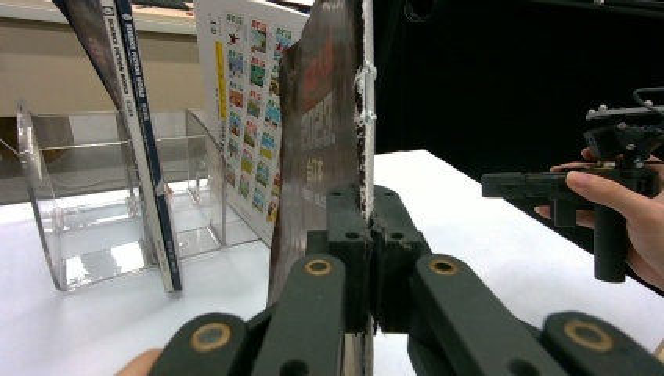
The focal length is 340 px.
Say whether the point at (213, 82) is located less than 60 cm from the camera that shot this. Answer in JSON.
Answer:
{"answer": true}
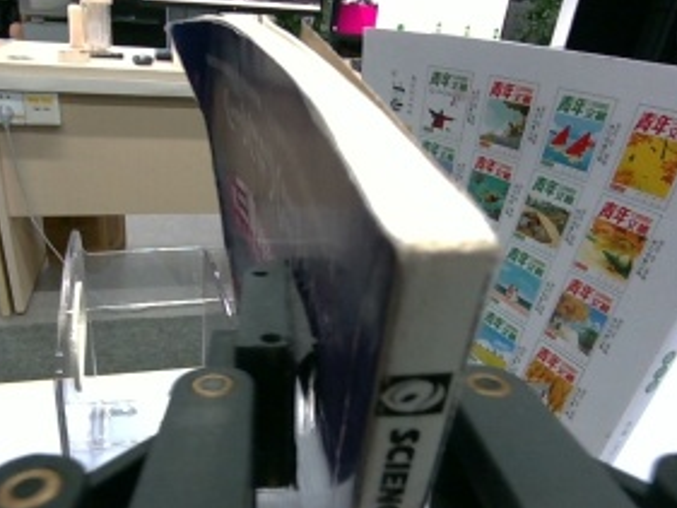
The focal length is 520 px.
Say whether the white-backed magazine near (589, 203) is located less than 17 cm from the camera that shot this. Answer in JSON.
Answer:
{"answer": false}
